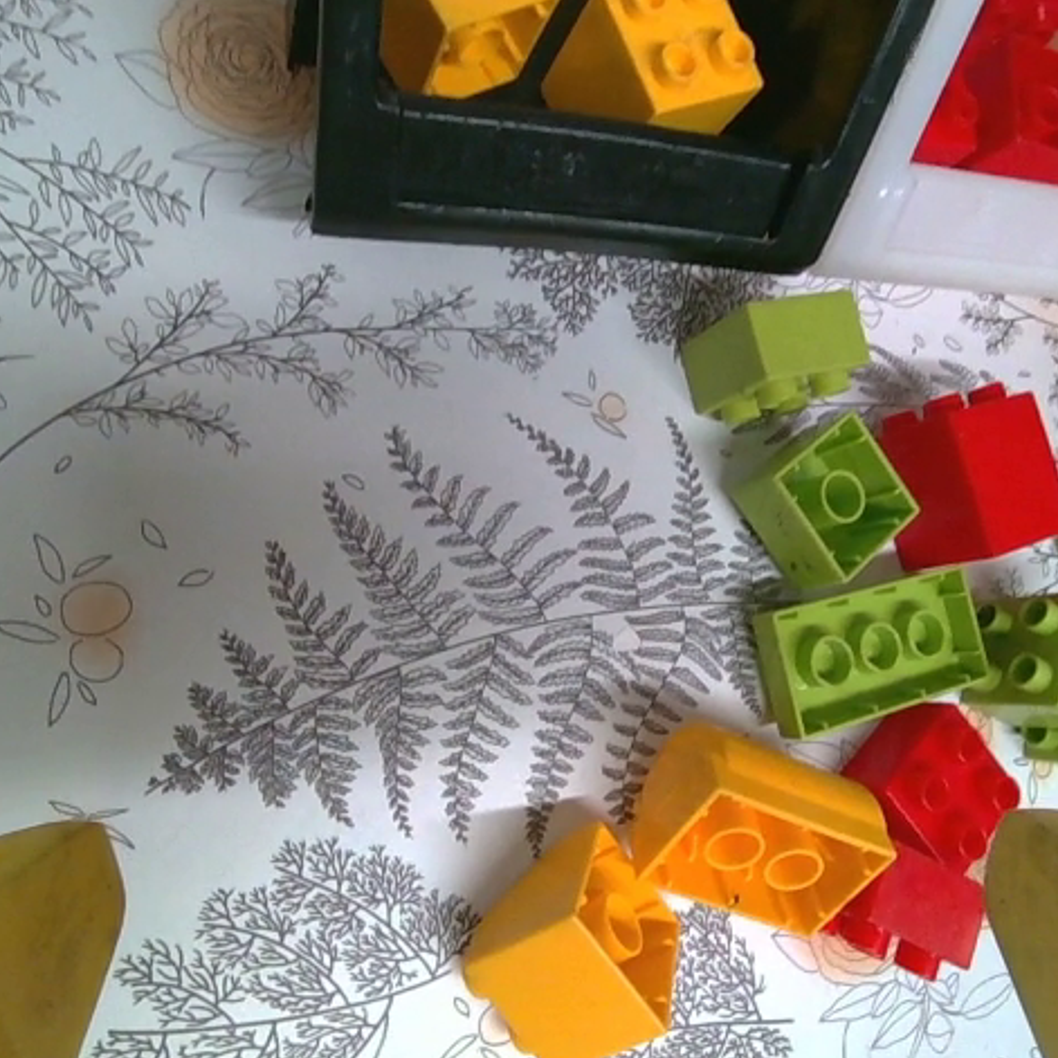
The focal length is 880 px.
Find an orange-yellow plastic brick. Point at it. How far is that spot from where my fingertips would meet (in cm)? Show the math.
Where the fingertips would meet: at (552, 856), depth ≈ 9.4 cm
Orange-yellow plastic brick: at (569, 955), depth ≈ 16.9 cm
Forward = object depth − fingertip depth = 16.9 − 9.4 = 7.5 cm
Right of the fingertips ≈ 0.5 cm
Down from the fingertips ≈ 4.7 cm
Total distance = √(forward² + right² + down²) = √(7.5² + 0.5² + 4.7²) = 8.9 cm
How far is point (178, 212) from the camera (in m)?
0.190
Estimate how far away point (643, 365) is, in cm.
22.6
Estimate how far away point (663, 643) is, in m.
0.216
